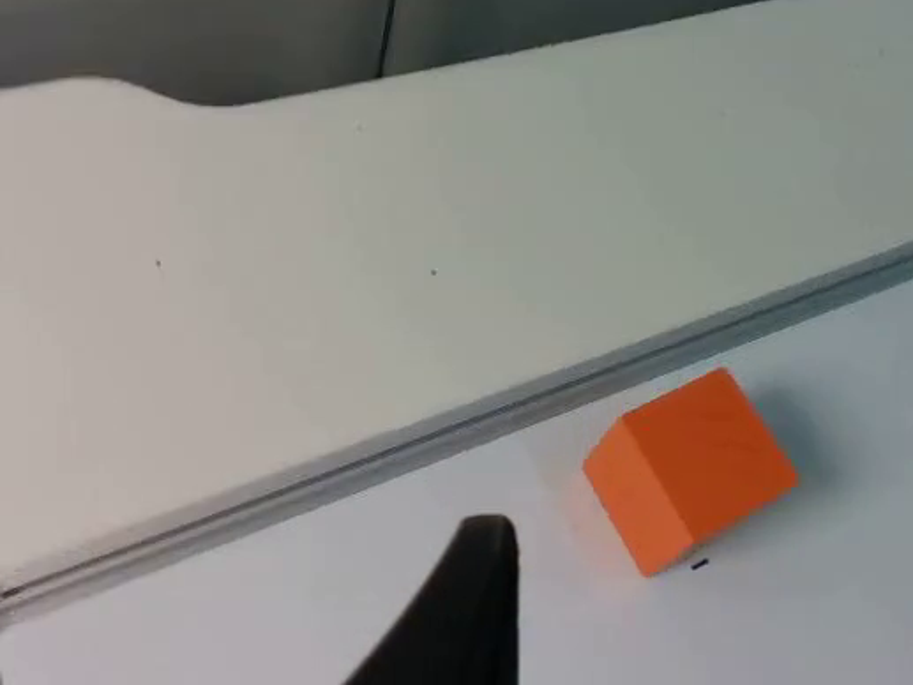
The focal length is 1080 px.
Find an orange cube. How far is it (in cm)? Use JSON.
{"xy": [687, 470], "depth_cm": 37.7}
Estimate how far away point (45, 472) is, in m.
0.379
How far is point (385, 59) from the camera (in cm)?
59.0
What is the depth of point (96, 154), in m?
0.453
